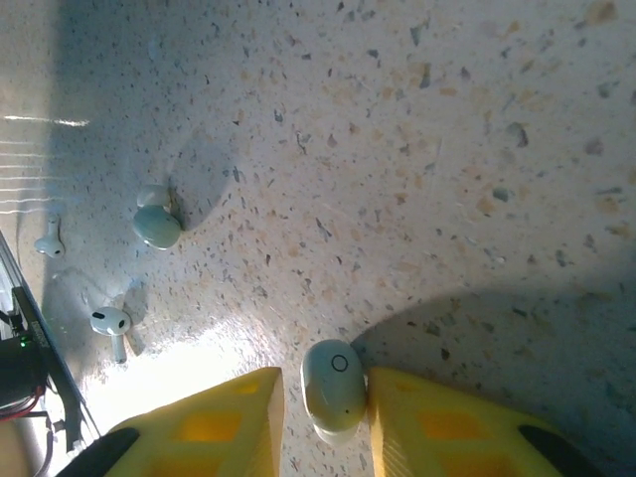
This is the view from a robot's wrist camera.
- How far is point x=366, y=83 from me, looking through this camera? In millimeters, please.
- 86 millimetres
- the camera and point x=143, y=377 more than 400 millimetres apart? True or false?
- false
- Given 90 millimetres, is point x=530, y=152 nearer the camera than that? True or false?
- true
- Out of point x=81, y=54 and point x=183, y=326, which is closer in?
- point x=183, y=326
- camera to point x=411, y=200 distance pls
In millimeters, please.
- 83 millimetres
